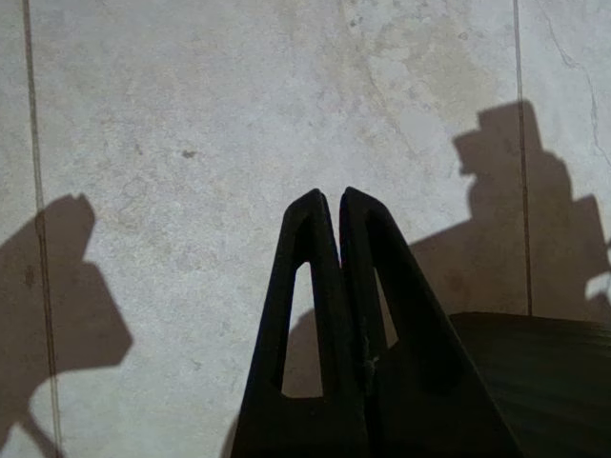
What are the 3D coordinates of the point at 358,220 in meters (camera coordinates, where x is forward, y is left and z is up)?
(0.104, -0.009, 0.001)

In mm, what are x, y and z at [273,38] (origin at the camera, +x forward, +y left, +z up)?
(340, 18, 104)

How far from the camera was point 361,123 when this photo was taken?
363 mm

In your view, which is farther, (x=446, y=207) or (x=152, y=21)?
(x=446, y=207)

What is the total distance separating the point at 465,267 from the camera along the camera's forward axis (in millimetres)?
392

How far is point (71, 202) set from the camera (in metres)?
0.297

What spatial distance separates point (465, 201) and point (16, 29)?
270 millimetres

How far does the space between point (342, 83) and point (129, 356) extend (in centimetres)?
19.1

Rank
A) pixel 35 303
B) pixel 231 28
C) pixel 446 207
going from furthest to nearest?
pixel 446 207 → pixel 231 28 → pixel 35 303

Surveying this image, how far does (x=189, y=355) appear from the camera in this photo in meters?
0.320

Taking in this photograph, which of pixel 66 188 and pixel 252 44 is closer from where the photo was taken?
pixel 66 188

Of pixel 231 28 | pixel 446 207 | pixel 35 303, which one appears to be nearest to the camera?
pixel 35 303

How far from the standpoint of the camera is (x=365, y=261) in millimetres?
101

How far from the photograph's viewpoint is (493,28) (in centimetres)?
40.1

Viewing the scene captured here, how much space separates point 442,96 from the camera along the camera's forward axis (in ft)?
1.263

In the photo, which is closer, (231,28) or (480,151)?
(231,28)

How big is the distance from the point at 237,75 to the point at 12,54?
0.365 ft

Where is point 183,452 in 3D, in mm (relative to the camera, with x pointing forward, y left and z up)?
(319, 64, -117)

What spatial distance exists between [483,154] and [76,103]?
0.246 m

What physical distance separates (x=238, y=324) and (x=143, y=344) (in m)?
0.052

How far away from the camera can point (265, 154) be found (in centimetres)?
33.8

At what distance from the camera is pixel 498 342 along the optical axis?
0.324 m

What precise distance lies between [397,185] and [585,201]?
0.494 ft
